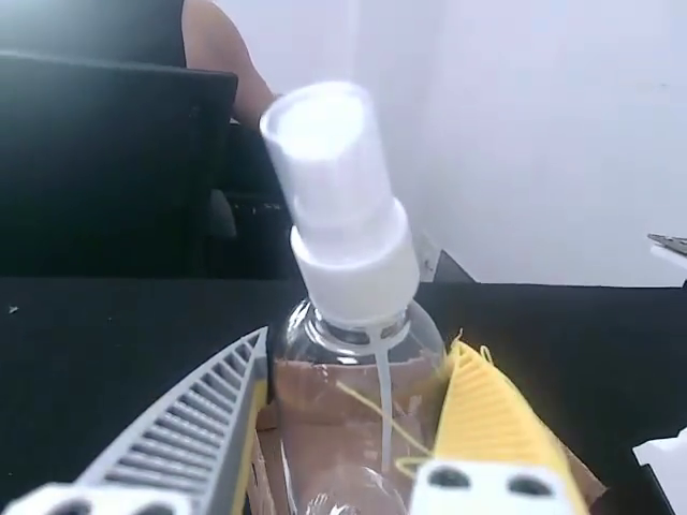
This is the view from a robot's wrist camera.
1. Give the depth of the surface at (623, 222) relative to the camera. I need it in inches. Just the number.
35.3
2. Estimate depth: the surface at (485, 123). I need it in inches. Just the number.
50.1
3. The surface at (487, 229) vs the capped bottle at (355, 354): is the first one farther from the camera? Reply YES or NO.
YES
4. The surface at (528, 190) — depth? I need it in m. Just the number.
1.135
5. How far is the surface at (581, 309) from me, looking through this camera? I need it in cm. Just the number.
53.3
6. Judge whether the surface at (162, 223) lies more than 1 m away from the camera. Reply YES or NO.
NO
